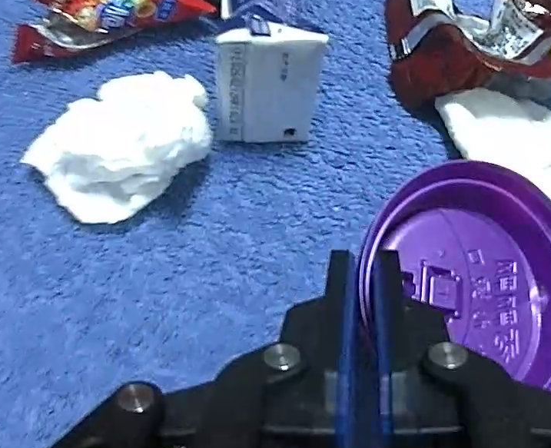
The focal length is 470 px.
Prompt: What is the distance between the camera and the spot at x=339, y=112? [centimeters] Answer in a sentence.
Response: The spot at x=339, y=112 is at a depth of 19.7 centimeters.

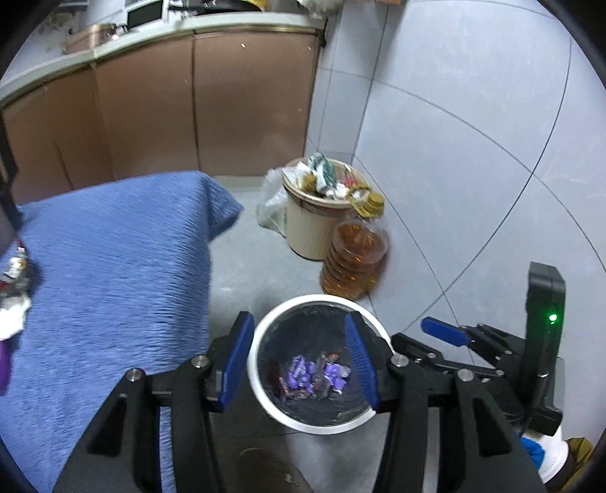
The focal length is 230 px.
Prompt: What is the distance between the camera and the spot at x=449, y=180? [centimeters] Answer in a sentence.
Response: The spot at x=449, y=180 is at a depth of 37.5 centimeters.

